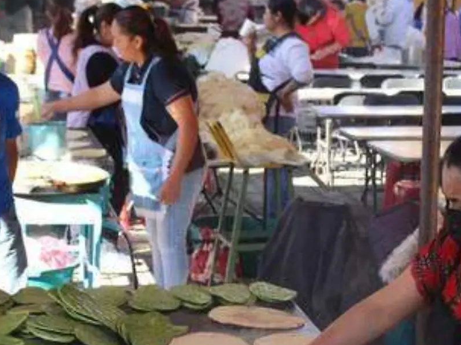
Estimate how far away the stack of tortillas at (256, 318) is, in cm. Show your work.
Edges: (208, 313), (306, 321)
True size ≈ 30.3 cm
Apparent size = √((306 − 208)² + (321 − 313)²) = 98 px
Focal length ≈ 1170 px
Depth = focal length × true size / apparent size = 1170 × 30.3 / 98 = 361.7 cm
